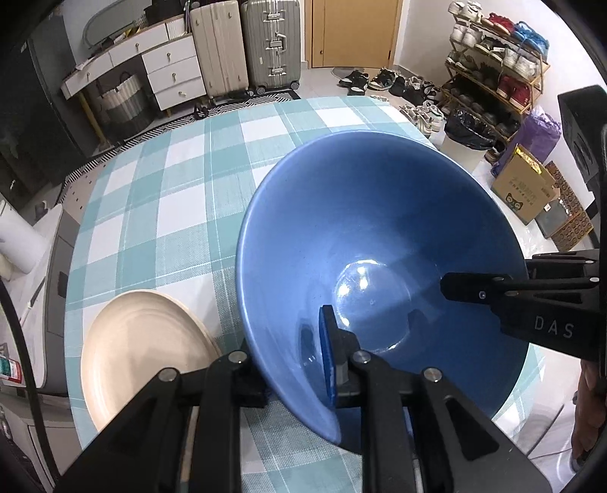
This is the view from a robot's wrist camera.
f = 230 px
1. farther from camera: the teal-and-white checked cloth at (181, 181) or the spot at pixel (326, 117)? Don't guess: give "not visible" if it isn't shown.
spot at pixel (326, 117)
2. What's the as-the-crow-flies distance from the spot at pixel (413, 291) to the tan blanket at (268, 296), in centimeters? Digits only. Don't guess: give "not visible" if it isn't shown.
not visible
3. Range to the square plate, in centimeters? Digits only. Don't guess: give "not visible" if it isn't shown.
not visible
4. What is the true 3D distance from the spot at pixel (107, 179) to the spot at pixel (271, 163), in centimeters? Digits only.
35.4
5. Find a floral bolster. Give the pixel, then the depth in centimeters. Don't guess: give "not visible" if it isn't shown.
not visible
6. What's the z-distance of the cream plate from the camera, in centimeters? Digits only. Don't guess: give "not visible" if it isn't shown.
19.0
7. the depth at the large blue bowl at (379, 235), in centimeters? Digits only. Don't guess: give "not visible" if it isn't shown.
16.5
